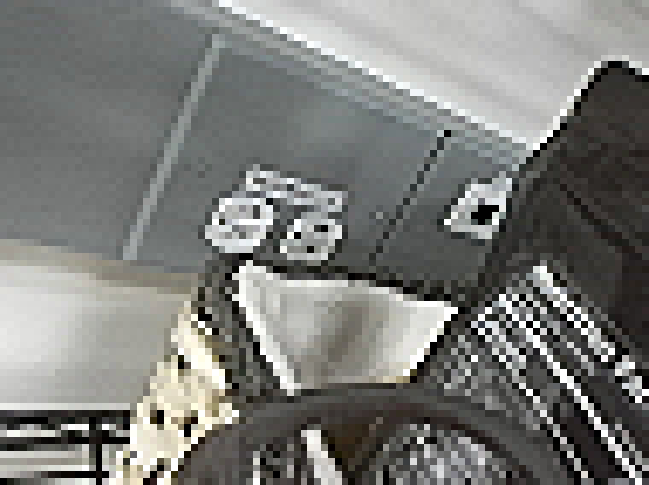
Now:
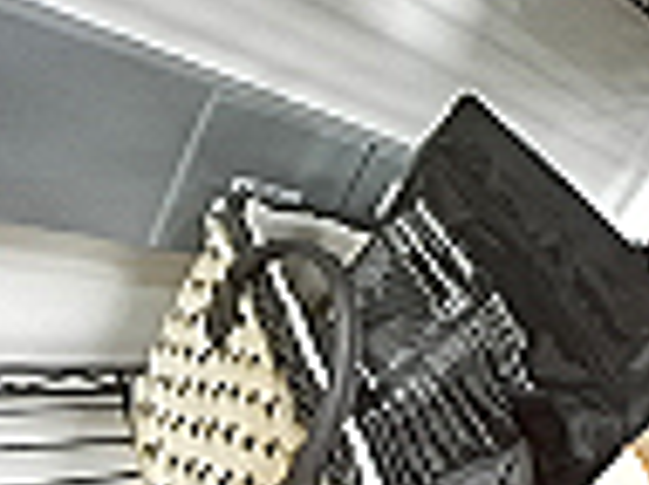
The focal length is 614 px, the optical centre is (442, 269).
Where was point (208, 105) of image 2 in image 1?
[209, 56]
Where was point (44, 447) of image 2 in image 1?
out of view
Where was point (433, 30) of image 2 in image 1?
out of view
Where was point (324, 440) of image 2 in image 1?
out of view
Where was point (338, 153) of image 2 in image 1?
[396, 137]
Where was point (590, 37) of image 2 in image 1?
out of view
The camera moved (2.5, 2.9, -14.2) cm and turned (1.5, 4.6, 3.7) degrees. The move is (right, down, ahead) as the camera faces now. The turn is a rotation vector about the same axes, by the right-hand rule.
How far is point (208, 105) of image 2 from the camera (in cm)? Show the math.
Match in image 1: (209, 56)
Lens distortion: small
Without the rotation = (209, 56) rotated by (-1.5, -4.6, -3.7) degrees = (140, 84)
Disparity in x = 140 − 208 = -68 px
Pixels from centre = 140 − 442 = -302 px
Depth = (focal length × move right − pixels from centre × move ahead) / disparity = (614 × 2.5 − (-302) × (-14.2)) / (-68) = (1535 − 4288.4) / (-68) = -2753.4 / (-68) = 40.5 cm
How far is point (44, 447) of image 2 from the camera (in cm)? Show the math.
Match in image 1: out of view, so can't triangulate
Depth ≈ 41.8 cm
